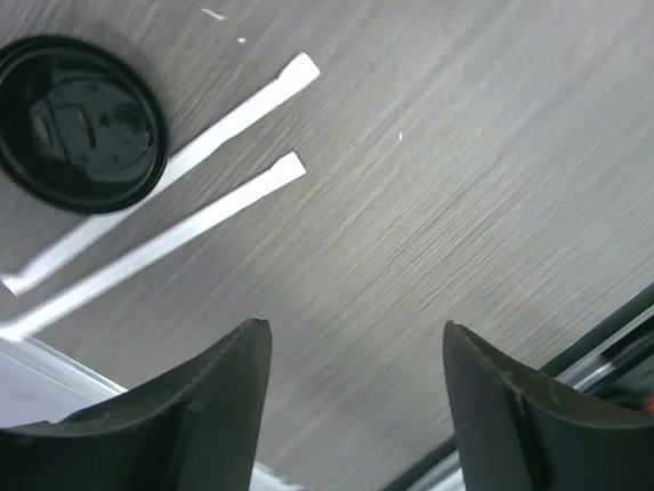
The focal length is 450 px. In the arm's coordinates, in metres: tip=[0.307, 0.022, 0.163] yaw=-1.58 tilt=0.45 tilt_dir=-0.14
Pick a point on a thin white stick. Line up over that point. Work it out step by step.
Thin white stick: pixel (300, 71)
Where the gripper would land: (343, 205)
Offset right in the image ≈ -0.023 m
Offset up in the image ≈ 0.078 m
Image right, in the arm's axes = (cos(yaw), sin(yaw)) = (cos(-1.58), sin(-1.58)) = (-0.009, -1.000)
Image up, in the arm's axes = (-sin(yaw), cos(yaw)) = (1.000, -0.009)
Move = offset right × image right + offset up × image up = -0.023 × (-0.009, -1.000) + 0.078 × (1.000, -0.009) = (0.078, 0.022) m
Target = tip + move = (0.307, 0.022) + (0.078, 0.022) = (0.385, 0.044) m
Length of the move = √(0.078² + 0.022²) = 0.081 m
Already lined up (within 0.02 m)? 0.081 ≥ 0.02, so no
